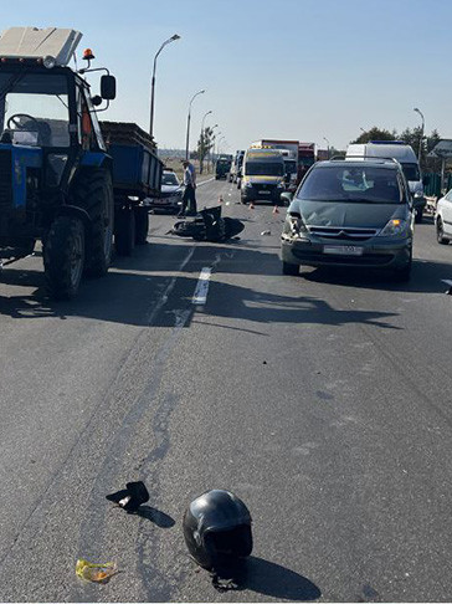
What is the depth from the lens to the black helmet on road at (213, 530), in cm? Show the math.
Opposite edges: (216, 489), (216, 572)
Physical size across the line of sight ~ 34.8 cm
Size in pixels = 572 - 489 = 83 px
Focal length ~ 1030 px
Depth = focal length * physical size / size in pixels = 1030 * 34.8 / 83 = 431.9 cm
